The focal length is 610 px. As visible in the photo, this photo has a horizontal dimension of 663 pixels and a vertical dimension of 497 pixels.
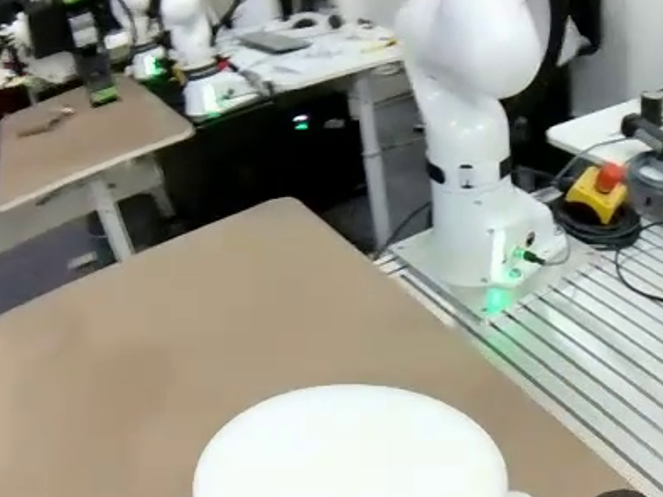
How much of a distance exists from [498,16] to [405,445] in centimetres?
60.9

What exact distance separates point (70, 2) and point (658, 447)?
0.71 m

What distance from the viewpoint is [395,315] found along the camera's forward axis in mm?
628

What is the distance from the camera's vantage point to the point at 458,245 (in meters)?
0.83

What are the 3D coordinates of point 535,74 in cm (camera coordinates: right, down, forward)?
(25.1, -21.9, 71.2)

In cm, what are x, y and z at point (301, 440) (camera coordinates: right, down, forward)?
(-0.6, 3.5, 10.7)

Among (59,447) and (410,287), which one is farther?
(410,287)

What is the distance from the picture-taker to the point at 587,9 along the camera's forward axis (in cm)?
234.4

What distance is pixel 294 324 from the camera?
0.65 metres

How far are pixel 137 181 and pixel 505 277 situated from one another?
280.1 cm

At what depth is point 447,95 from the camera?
2.453 ft

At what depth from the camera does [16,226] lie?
9.976ft

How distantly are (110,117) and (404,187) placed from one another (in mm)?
1286

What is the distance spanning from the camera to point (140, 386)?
0.60 metres

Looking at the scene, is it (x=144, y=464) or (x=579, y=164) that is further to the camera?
(x=579, y=164)

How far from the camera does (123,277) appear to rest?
79.3cm

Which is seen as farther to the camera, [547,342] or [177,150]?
[177,150]

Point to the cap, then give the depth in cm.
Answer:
(351, 489), 9.5 cm
